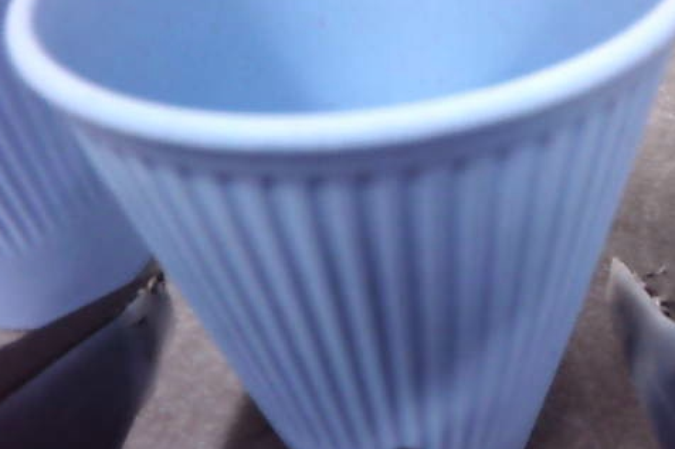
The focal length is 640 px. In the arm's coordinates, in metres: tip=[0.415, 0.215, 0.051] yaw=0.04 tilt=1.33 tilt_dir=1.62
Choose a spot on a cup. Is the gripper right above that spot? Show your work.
Cup: pixel (373, 156)
Going straight down, the gripper lands at: (400, 382)
Offset right in the picture: about 0.000 m
Offset up in the picture: about -0.049 m, ignoring height (the point only appears above the landing spot because of the viewpoint)
Picture right, in the arm's axes = (cos(yaw), sin(yaw)) = (cos(0.04), sin(0.04)) = (0.999, 0.040)
Picture up, in the arm's axes = (-sin(yaw), cos(yaw)) = (-0.040, 0.999)
Move = offset right * picture right + offset up * picture up = 0.000 * (0.999, 0.040) + (-0.049) * (-0.040, 0.999) = (0.002, -0.049) m
New position = tip + move = (0.415, 0.215) + (0.002, -0.049) = (0.417, 0.166) m
Distance to move = sqrt(0.002^2 + (-0.049)^2) = 0.049 m
Lined up (within 0.02 m)? 0.049 >= 0.02, so no
